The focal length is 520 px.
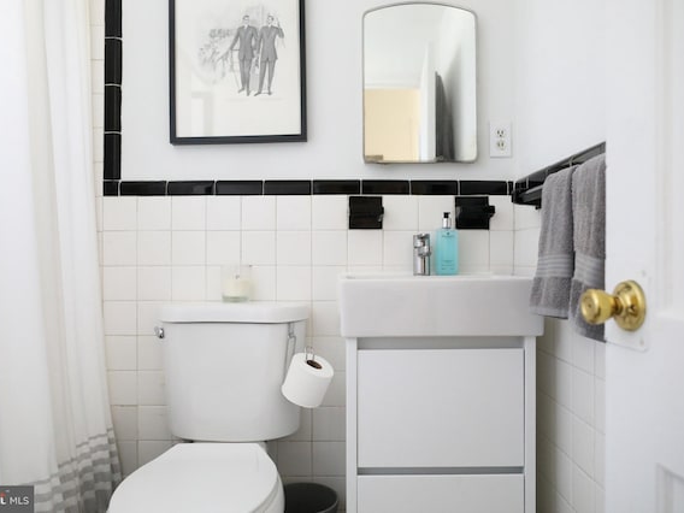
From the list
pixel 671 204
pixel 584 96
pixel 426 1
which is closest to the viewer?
pixel 671 204

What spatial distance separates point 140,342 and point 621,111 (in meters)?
1.63

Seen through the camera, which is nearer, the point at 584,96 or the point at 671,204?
the point at 671,204

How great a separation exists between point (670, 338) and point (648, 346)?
0.12 ft

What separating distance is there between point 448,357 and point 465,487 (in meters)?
0.34

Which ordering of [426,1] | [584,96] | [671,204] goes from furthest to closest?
1. [426,1]
2. [584,96]
3. [671,204]

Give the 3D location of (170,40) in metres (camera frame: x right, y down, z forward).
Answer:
(-0.59, -0.74, 1.78)

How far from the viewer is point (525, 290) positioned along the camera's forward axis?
1329 mm

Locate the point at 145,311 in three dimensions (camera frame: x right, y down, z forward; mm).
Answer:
(-677, 188, 1785)

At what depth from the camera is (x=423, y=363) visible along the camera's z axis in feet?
4.48

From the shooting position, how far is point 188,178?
5.90ft

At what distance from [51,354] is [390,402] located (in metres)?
0.93

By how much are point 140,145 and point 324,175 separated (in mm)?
649

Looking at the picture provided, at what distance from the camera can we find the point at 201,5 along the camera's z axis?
1.79 m

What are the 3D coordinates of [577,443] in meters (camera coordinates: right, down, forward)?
(0.60, 0.48, 1.33)

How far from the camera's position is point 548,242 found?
1169mm

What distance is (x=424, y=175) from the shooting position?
70.8 inches

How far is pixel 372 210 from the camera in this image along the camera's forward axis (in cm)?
176

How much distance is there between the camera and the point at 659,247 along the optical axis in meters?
0.53

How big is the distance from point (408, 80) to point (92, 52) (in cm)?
110

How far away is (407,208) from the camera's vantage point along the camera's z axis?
5.87 ft

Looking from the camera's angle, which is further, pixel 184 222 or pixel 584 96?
pixel 184 222

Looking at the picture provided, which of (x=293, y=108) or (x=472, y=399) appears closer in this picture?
(x=472, y=399)
